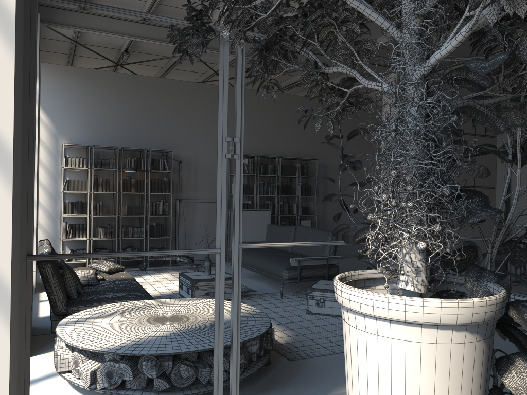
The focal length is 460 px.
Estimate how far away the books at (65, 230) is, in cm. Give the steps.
Opposite edges: (65, 221), (64, 238)
Actual size ≈ 30.3 cm
Size in the image = sqrt((65 - 64)^2 + (238 - 221)^2) = 17 px
Distance from the camera = focal length * actual size / size in the image = 460 * 30.3 / 17 = 819.9 cm
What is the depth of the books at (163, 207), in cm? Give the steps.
Opposite edges: (162, 199), (163, 214)
Actual size ≈ 30.0 cm
Size in the image = sqrt((163 - 162)^2 + (214 - 199)^2) = 15 px
Distance from the camera = focal length * actual size / size in the image = 460 * 30.0 / 15 = 920.0 cm
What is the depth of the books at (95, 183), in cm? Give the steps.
Opposite edges: (95, 175), (94, 191)
Actual size ≈ 30.3 cm
Size in the image = sqrt((95 - 94)^2 + (191 - 175)^2) = 16 px
Distance from the camera = focal length * actual size / size in the image = 460 * 30.3 / 16 = 871.1 cm
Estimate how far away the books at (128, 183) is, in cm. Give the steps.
Opposite edges: (128, 176), (129, 192)
Actual size ≈ 30.0 cm
Size in the image = sqrt((129 - 128)^2 + (192 - 176)^2) = 16 px
Distance from the camera = focal length * actual size / size in the image = 460 * 30.0 / 16 = 862.5 cm
